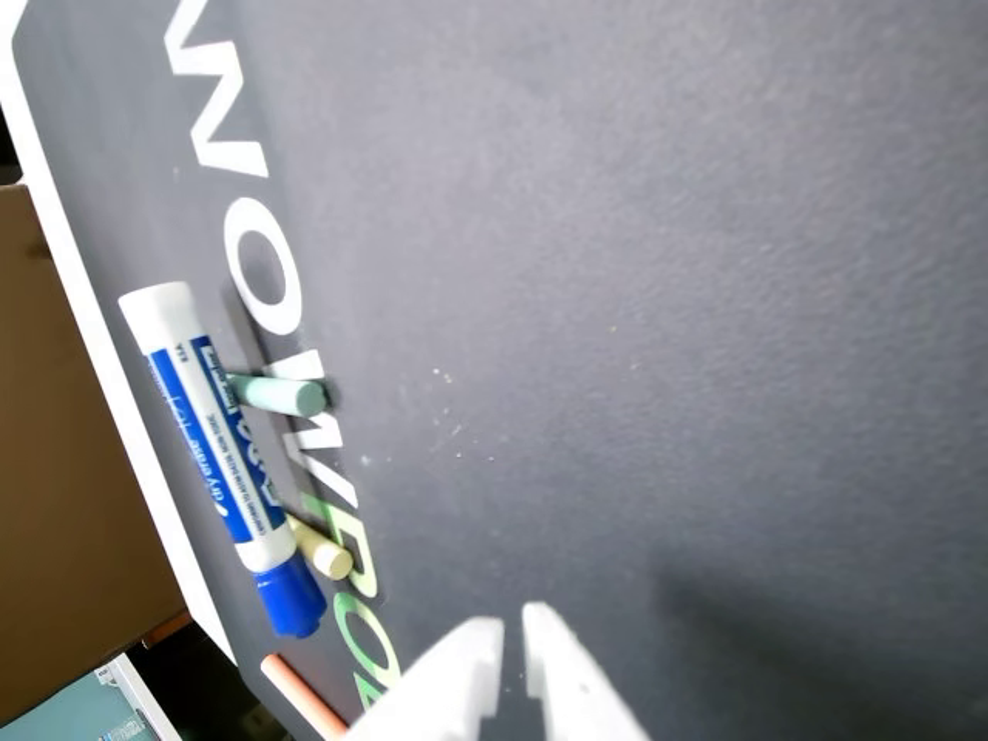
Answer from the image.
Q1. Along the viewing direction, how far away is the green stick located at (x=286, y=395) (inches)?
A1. 5.8in

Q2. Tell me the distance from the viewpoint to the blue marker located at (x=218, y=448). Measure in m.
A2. 0.161m

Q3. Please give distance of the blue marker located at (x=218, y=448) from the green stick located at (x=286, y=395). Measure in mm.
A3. 33mm

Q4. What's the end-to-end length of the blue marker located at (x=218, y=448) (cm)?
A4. 11.7cm

